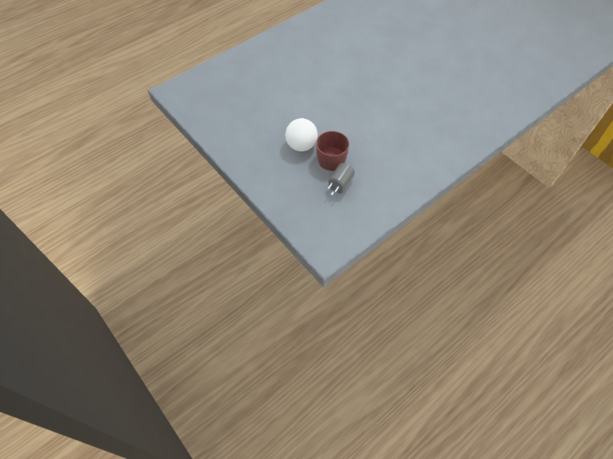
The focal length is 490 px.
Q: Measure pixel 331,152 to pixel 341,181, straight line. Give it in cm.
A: 8.9 centimetres
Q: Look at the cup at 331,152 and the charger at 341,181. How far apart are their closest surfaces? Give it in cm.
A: 0.5 centimetres
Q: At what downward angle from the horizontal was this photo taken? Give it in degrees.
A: 59°
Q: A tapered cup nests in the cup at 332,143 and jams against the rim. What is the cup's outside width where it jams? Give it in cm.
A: 5.3 centimetres
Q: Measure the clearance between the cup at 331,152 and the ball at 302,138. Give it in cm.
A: 0.6 centimetres
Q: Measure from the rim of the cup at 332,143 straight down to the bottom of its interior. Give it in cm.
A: 3.7 centimetres
